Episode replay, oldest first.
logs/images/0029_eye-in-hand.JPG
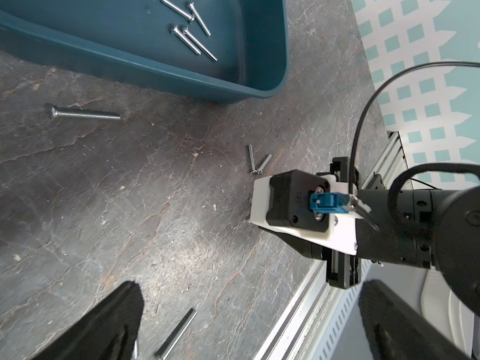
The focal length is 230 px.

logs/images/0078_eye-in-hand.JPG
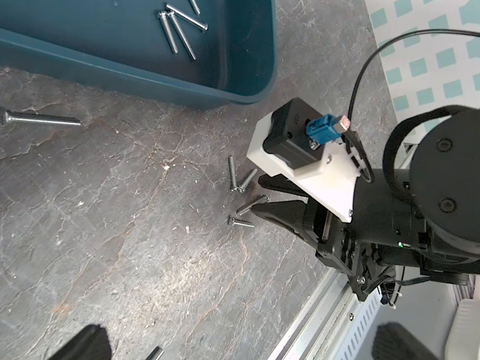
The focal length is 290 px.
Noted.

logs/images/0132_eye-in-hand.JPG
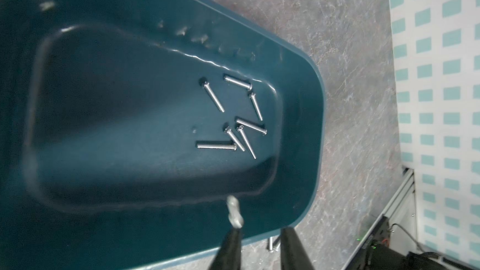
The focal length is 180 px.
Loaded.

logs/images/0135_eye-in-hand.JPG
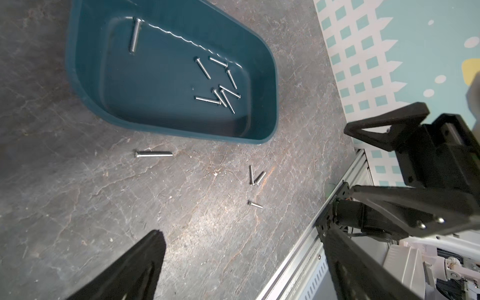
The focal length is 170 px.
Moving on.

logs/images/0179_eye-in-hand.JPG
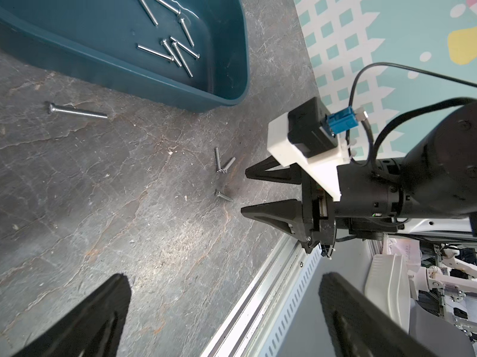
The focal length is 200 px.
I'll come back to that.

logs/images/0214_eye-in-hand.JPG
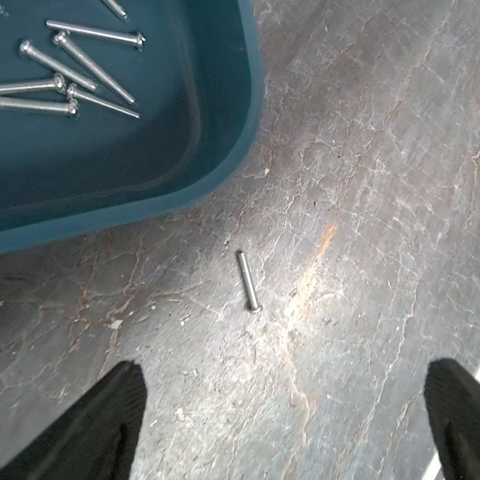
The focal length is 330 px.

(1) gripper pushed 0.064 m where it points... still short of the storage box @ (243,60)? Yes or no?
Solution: Yes.
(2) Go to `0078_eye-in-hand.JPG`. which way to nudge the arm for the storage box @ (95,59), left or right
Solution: Left.
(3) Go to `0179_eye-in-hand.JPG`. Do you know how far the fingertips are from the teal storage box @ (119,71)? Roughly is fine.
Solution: 0.15 m.
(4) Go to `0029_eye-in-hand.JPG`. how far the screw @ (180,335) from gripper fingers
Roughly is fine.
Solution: 0.14 m.
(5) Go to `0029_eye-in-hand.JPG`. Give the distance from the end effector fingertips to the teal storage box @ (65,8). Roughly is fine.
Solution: 0.22 m.
